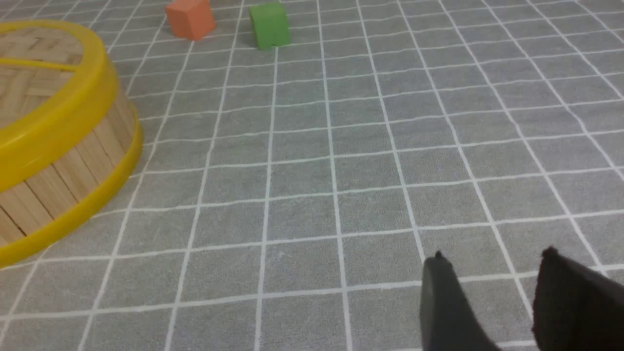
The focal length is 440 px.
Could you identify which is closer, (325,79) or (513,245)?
(513,245)

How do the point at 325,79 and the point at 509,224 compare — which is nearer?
the point at 509,224

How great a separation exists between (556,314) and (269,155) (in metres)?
0.274

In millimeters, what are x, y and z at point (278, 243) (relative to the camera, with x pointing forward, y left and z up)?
(292, 22, -43)

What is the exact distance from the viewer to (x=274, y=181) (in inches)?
13.22

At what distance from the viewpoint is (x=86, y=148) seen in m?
0.312

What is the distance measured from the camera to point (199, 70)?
0.476 meters

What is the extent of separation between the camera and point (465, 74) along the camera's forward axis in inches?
16.27

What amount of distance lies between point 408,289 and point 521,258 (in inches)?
2.79

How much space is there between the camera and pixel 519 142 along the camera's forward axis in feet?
1.106

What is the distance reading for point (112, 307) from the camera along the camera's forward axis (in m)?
0.270

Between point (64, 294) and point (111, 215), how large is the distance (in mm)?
67

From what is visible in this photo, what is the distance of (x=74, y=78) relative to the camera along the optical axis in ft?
1.020

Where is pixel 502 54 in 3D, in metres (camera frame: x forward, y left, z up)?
(0.432, -0.185, 0.121)

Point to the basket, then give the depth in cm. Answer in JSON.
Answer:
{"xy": [64, 166], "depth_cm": 30.0}

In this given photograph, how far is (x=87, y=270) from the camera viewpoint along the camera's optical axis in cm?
29.3

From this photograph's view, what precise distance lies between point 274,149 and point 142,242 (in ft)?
0.405
